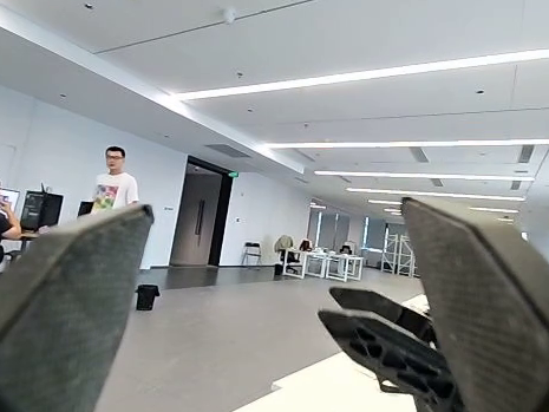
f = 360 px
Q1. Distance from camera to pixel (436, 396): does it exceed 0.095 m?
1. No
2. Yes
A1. 2

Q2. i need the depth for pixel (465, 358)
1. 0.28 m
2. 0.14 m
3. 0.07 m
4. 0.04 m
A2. 3

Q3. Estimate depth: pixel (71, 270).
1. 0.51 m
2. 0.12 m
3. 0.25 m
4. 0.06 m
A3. 4

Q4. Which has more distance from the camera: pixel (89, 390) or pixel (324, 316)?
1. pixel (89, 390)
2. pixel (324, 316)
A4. 2

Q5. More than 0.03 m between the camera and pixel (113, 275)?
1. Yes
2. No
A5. 1

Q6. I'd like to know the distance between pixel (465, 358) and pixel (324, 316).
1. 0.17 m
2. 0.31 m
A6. 1

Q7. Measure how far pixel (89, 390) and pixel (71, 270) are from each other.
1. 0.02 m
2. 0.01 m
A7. 1

